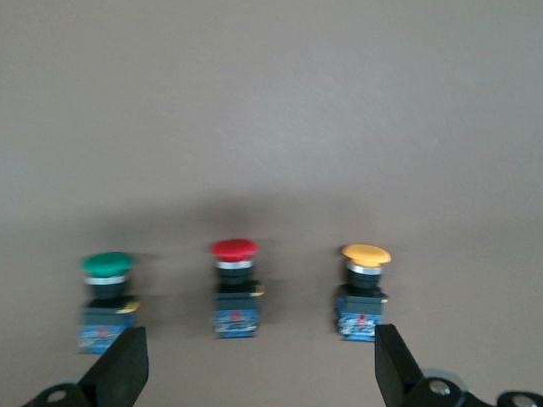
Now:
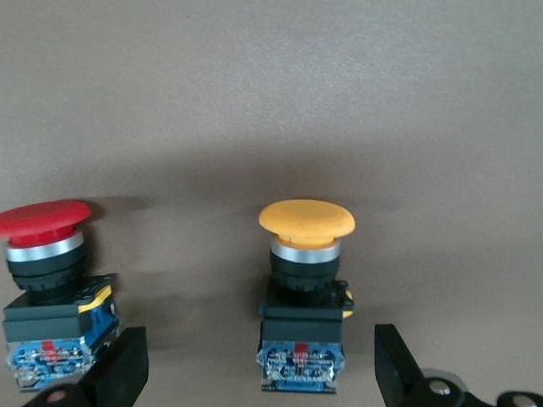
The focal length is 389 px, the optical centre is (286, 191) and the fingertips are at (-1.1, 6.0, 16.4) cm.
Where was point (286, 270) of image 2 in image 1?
[356, 278]
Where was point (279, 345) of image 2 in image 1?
[351, 315]
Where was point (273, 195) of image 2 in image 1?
[346, 240]
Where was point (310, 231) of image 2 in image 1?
[370, 259]
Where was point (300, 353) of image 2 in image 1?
[361, 320]
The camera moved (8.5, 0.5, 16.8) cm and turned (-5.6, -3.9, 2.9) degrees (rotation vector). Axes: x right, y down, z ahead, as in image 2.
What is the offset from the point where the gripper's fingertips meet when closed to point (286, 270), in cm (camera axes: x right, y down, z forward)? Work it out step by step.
Match in image 1: (356, 278)
Lens distortion: small
Without the rotation = (356, 278) rotated by (5.6, 3.9, -2.9) degrees = (386, 236)
Shift in x = 386 - 286 = 100 px
Pixels from centre = 386 - 286 = 100 px
Depth = (focal length · move right - pixels from centre · move ahead) / shift = (389 · 8.5 - 100 · 16.8) / 100 = (3306.5 - 1680) / 100 = 1626.5 / 100 = 16.3 cm
Right of the camera = (x - centre x) · depth / focal length = (286 - 286) · 16.3 / 389 = 0.0 cm
Down from the camera = (y - centre y) · depth / focal length = (270 - 191) · 16.3 / 389 = 3.3 cm
Offset = (right, down, depth) - fingertips = (0.0, 3.3, 16.3) - (-1.1, 6.0, 16.4) = (1.1, -2.7, -0.1) cm
Would the fingertips close on that exact spot? no
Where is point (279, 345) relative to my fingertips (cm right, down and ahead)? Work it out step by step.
Match in image 1: (351, 315)
Lens distortion: small
Without the rotation = (351, 315) rotated by (5.6, 3.9, -2.9) degrees = (382, 272)
Shift in x = 382 - 279 = 103 px
Pixels from centre = 382 - 286 = 96 px
Depth = (focal length · move right - pixels from centre · move ahead) / shift = (389 · 8.5 - 96 · 16.8) / 103 = (3306.5 - 1612.8) / 103 = 1693.7 / 103 = 16.4 cm
Right of the camera = (x - centre x) · depth / focal length = (279 - 286) · 16.4 / 389 = -0.3 cm
Down from the camera = (y - centre y) · depth / focal length = (345 - 191) · 16.4 / 389 = 6.5 cm
Offset = (right, down, depth) - fingertips = (-0.3, 6.5, 16.4) - (-1.1, 6.0, 16.4) = (0.8, 0.5, 0.0) cm
Would the fingertips close on that exact spot? yes
